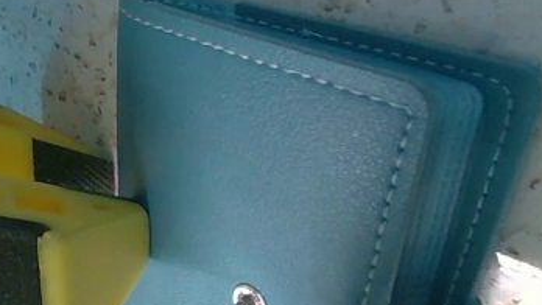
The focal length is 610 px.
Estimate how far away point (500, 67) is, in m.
0.097
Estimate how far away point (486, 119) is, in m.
0.097
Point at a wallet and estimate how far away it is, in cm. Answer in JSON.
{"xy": [323, 168], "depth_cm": 10.1}
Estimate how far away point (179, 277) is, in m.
0.136
